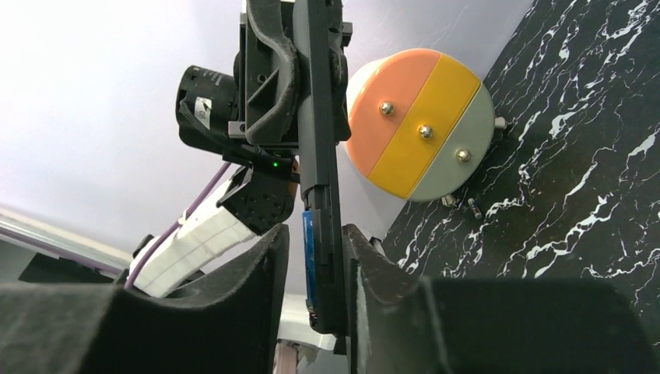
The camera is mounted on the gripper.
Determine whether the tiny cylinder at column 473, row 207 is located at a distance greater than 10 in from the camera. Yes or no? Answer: Yes
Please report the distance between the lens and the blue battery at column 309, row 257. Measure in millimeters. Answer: That's 134 mm.
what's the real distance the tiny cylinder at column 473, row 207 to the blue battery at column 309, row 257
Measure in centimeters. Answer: Looks like 47.3 cm.
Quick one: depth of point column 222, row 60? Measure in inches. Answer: Point column 222, row 60 sits about 25.4 in away.
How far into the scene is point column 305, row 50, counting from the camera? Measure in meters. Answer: It's 0.145 m away.
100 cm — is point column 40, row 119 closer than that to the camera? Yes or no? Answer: Yes
